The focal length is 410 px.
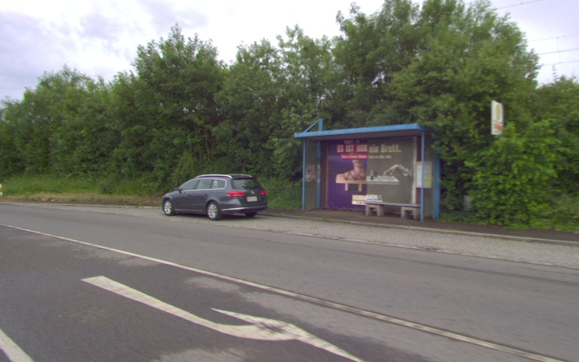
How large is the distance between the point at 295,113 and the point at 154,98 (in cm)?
878

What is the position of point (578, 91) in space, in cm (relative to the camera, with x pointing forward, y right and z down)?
(1351, 1002, -301)

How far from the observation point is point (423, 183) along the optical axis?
39.4ft

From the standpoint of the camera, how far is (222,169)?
74.3ft

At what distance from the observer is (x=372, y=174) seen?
1444 centimetres

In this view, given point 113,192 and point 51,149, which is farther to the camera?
point 51,149

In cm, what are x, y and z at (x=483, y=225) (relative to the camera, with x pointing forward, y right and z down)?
(1113, 541, 120)

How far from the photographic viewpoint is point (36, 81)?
34145 mm

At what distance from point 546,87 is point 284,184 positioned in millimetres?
11321

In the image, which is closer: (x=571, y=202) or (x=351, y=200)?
(x=571, y=202)

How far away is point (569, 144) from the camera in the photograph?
11.1m

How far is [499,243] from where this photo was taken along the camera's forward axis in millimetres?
8413

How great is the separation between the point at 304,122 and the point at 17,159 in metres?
29.7

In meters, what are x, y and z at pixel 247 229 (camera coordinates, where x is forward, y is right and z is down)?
(11.68, -1.14, 1.31)

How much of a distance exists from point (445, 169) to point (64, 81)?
33191mm

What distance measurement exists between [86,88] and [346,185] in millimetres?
25848

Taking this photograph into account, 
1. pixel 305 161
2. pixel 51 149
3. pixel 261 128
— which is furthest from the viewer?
pixel 51 149

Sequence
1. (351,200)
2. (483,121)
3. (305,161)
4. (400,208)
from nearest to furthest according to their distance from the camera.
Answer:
(483,121) < (400,208) < (351,200) < (305,161)

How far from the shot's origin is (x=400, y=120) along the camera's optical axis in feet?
43.0

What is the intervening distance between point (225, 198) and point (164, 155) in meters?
10.2

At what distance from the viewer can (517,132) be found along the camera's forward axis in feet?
34.7

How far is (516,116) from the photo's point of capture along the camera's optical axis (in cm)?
1199

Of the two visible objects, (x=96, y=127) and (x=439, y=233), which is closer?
(x=439, y=233)
